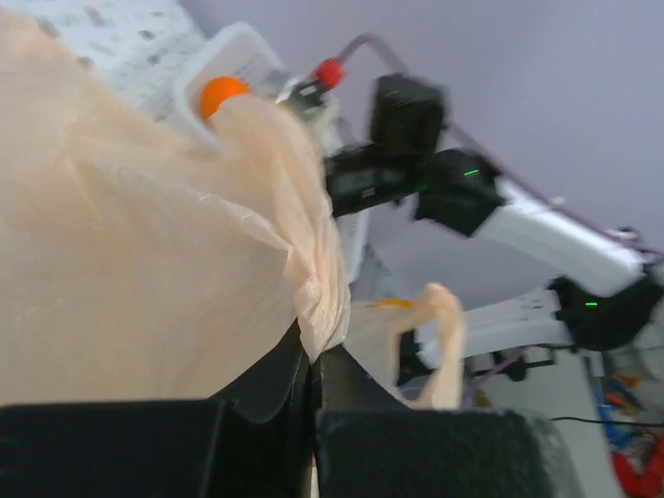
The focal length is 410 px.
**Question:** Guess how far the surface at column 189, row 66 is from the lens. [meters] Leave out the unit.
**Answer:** 0.448

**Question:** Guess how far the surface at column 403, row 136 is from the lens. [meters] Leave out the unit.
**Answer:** 0.359

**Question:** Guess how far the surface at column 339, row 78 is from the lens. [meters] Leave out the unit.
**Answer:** 0.315

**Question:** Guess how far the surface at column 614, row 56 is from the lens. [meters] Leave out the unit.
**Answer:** 0.572

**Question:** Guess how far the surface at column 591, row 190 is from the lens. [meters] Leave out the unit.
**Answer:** 0.701

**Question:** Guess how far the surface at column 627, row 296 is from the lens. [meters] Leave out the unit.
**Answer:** 0.424

